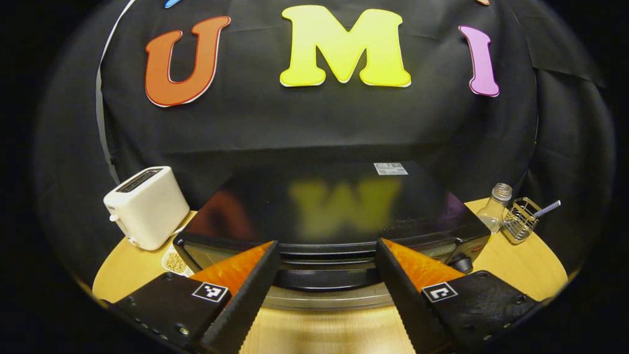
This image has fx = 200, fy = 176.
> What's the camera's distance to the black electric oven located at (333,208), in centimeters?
Approximately 19.8cm.
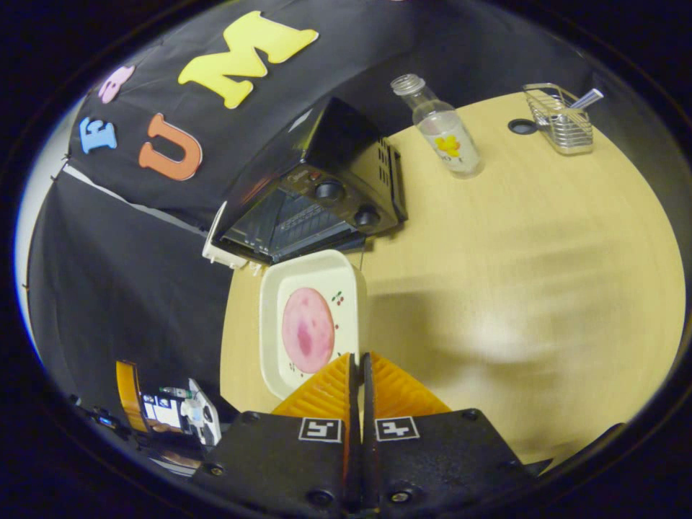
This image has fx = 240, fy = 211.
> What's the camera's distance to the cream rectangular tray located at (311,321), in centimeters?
Approximately 19.4cm.
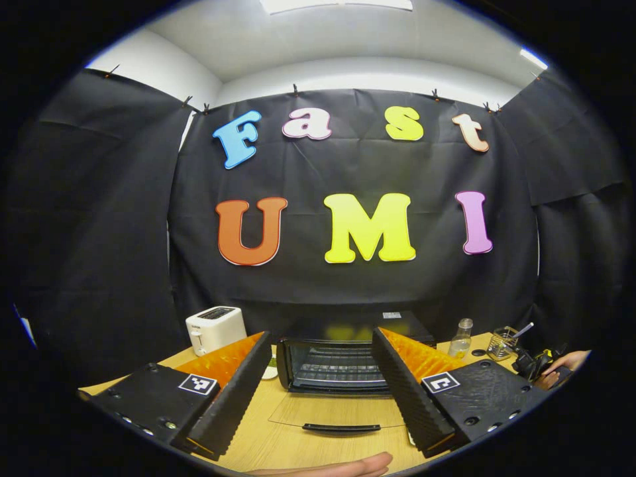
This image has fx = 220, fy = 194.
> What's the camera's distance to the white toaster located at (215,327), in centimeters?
Approximately 50.1cm.
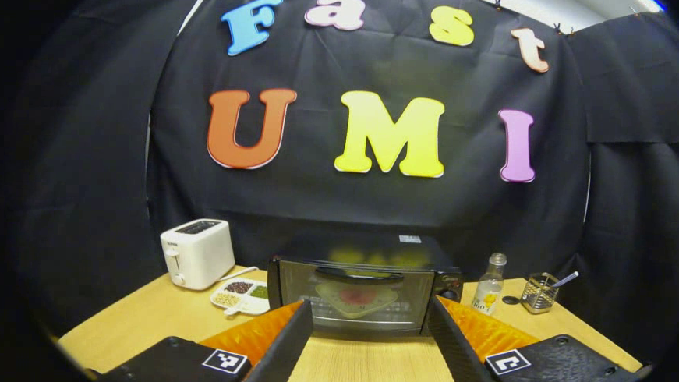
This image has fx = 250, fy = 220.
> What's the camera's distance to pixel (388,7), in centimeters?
Approximately 68.1cm.
